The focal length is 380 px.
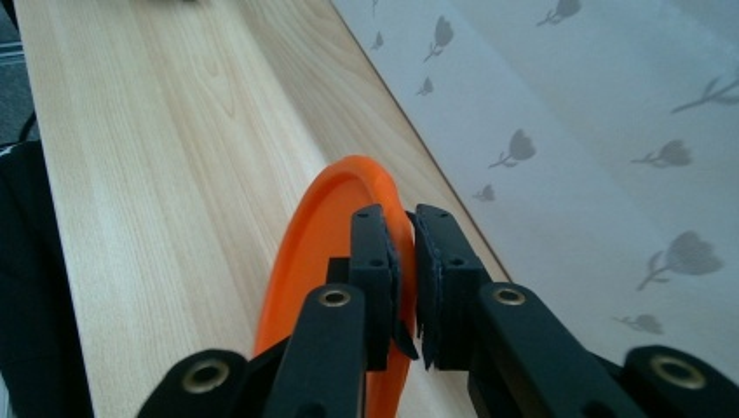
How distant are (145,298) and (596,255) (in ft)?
0.828

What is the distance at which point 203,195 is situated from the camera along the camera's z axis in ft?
0.852

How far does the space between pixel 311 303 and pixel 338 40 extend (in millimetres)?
349

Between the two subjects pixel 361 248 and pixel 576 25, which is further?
pixel 576 25

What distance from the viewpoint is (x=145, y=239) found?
23.7 cm

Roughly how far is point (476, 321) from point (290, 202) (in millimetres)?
212

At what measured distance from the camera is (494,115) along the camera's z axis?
0.768 feet

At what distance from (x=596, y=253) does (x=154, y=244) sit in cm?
25.7

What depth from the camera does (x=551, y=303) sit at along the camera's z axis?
234 mm

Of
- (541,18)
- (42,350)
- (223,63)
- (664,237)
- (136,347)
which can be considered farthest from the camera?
(223,63)

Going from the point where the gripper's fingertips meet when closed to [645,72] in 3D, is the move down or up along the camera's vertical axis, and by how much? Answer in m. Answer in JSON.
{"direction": "up", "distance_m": 0.062}

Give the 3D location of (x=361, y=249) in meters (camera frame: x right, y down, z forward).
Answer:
(-0.002, 0.009, 0.087)

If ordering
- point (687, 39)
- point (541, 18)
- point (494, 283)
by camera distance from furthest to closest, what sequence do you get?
point (541, 18) → point (687, 39) → point (494, 283)

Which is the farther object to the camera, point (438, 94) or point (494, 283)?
point (438, 94)

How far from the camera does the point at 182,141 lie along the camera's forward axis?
0.279 meters

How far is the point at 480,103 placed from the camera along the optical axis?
24.2cm

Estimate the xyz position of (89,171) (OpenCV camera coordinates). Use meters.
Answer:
(-0.189, -0.025, 0.255)

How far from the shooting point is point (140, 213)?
9.67 inches

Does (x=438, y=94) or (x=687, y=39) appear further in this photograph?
(x=438, y=94)

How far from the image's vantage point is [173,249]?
0.237 metres

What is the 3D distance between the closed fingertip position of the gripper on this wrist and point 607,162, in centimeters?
12.5

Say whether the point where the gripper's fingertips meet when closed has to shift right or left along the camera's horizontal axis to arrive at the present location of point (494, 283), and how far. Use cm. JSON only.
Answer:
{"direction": "right", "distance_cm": 1.7}

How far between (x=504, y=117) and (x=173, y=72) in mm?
264

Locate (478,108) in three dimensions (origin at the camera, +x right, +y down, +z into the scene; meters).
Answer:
(0.071, -0.065, 0.245)

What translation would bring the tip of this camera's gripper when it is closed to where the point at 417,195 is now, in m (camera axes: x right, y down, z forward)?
(0.028, -0.016, 0.180)

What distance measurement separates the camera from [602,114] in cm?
17.3
